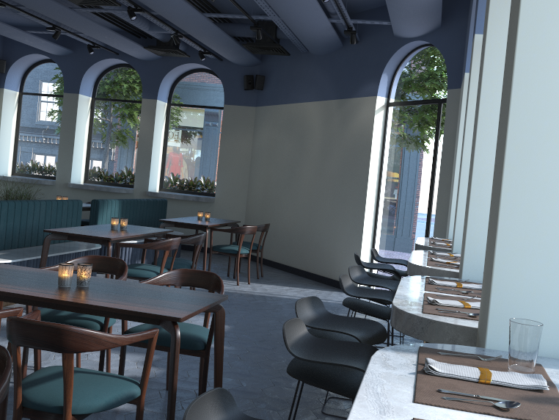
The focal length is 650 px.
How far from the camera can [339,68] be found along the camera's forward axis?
31.0 ft

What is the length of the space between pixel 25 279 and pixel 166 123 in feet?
29.9

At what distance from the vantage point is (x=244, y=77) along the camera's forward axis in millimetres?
11381

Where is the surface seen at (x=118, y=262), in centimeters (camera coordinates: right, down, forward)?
(-109, 35, 443)

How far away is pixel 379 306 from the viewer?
4.22m

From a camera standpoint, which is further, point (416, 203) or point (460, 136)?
point (416, 203)

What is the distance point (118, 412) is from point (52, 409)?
1.24m

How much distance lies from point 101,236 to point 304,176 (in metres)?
4.58

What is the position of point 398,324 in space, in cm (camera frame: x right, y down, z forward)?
(43, 41, 236)

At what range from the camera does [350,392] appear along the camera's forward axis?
2.45m

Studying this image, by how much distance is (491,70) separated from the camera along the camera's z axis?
3358 mm

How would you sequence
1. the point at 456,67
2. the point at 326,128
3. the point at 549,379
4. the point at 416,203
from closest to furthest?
the point at 549,379 < the point at 456,67 < the point at 416,203 < the point at 326,128

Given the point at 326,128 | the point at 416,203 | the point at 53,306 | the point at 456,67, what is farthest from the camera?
the point at 326,128

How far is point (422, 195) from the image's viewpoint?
8.14 metres

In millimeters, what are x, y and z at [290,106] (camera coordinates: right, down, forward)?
(173, -1689, 10528)

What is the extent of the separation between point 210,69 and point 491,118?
9.29 meters

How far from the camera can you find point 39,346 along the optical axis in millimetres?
2553

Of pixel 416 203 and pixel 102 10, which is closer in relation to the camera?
pixel 416 203

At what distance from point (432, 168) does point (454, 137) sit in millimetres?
638

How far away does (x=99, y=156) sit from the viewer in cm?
1276

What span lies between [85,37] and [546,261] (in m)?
11.0

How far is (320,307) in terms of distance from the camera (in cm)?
338

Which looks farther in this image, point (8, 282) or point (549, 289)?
point (8, 282)
